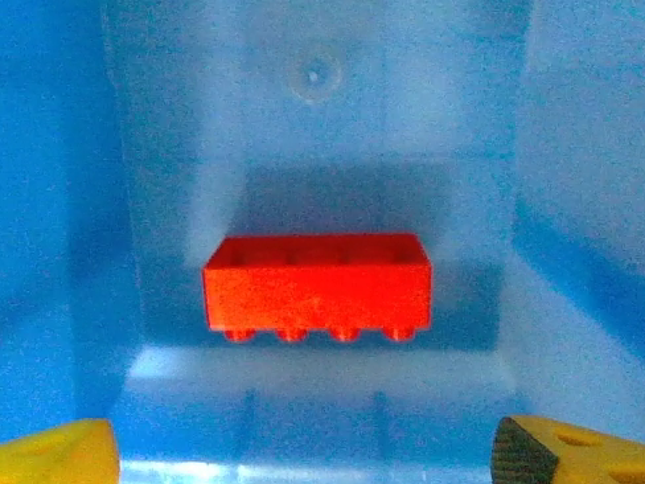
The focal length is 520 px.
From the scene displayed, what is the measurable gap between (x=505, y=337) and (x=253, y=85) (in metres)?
0.116

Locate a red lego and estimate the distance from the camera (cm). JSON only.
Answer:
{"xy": [317, 286], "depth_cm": 14.7}

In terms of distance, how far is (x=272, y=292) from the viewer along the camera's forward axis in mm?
148

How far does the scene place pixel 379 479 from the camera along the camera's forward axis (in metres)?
0.141

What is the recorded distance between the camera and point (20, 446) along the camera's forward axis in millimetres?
76

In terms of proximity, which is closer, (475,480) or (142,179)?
(475,480)

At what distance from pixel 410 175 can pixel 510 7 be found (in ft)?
0.179

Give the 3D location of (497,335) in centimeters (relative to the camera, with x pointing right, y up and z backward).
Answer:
(5.9, -3.2, -17.9)

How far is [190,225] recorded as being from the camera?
172mm

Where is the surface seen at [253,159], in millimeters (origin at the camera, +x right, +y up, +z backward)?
(-22, 26, -165)

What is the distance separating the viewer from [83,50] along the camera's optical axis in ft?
0.470

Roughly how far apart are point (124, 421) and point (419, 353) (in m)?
0.100

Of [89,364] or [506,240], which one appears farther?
[506,240]

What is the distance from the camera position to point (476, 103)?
15.8cm

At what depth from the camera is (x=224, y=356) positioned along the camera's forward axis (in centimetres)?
18.4

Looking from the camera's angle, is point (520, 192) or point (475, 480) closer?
point (475, 480)

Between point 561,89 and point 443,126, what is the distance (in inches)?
1.33

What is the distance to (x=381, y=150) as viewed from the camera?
0.536ft
